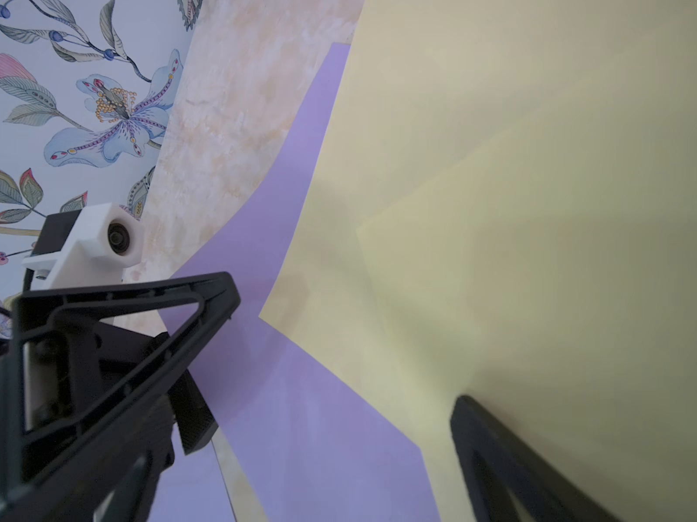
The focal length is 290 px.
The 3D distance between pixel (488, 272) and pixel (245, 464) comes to 166 mm.
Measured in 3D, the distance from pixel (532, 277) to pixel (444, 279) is 26 mm.
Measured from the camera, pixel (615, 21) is 91 mm away.
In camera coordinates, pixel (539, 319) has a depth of 93 mm.
